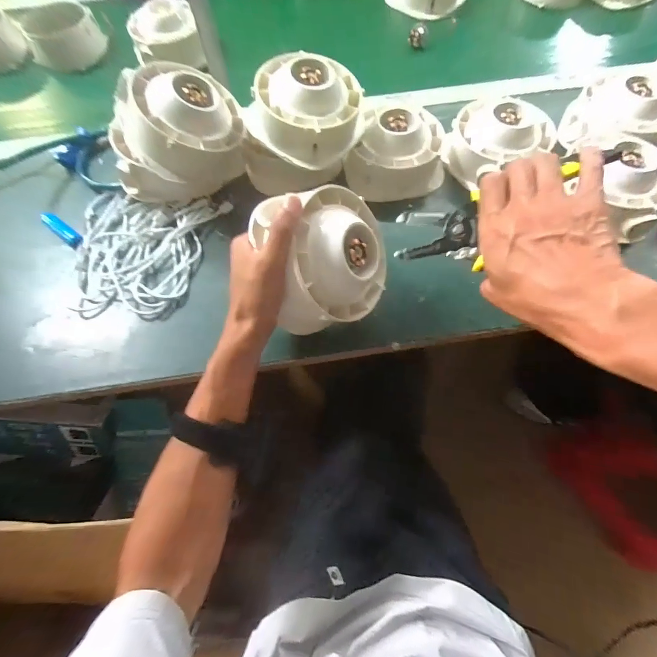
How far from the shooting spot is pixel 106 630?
252mm

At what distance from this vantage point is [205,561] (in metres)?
0.30

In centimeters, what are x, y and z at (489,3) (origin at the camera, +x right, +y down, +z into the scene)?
(33.8, -68.1, 75.7)

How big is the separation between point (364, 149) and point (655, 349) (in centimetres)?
40.1

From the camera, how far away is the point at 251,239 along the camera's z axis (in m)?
0.33

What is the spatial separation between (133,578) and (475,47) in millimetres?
1103

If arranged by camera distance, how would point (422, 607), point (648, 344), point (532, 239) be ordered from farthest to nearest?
point (422, 607) > point (532, 239) > point (648, 344)

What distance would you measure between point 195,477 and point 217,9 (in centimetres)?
84.9

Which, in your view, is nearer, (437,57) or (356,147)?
(356,147)

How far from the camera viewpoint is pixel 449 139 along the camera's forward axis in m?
0.51

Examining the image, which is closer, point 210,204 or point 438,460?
point 210,204

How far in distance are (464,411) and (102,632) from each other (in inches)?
36.26

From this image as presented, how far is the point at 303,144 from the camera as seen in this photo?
0.45 meters

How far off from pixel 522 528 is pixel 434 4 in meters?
1.19

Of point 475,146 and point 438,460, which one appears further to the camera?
point 438,460

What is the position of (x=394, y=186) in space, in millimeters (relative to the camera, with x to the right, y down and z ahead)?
(90, -194, 492)

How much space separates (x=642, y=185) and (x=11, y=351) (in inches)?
35.94

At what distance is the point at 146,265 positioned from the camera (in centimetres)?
46.5

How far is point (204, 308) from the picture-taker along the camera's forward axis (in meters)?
0.48

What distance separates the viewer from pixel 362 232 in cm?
34.2

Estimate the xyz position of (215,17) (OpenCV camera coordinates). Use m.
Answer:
(-0.219, -0.605, 0.703)

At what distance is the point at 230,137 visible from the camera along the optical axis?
17.86 inches

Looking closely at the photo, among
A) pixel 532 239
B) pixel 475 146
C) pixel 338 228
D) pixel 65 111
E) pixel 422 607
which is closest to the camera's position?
pixel 532 239
